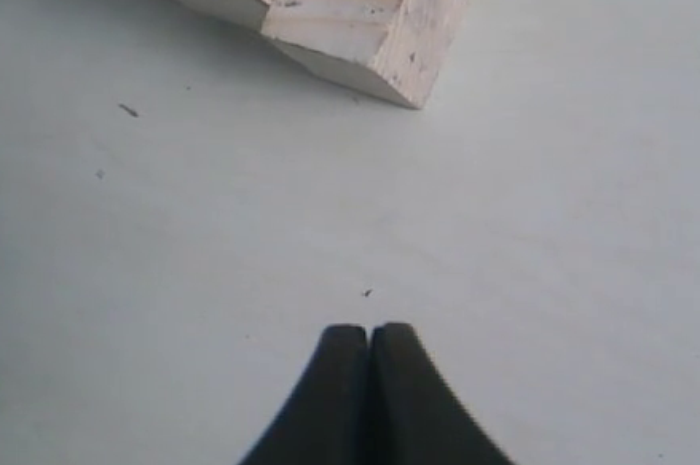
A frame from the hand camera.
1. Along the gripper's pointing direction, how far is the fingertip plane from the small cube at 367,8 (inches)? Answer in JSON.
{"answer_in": 6.7}
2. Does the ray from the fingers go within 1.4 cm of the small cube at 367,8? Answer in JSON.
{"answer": false}
